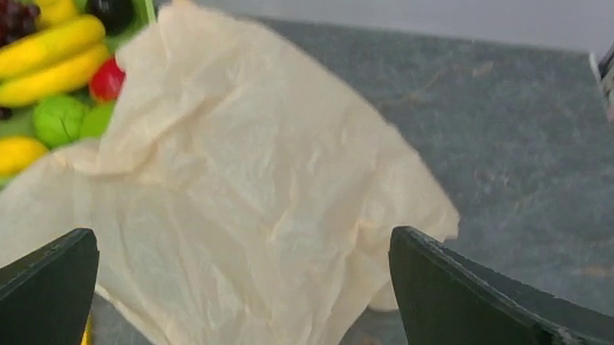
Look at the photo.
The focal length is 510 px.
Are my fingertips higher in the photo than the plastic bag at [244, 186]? no
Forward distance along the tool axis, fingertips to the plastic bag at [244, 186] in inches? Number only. 5.5
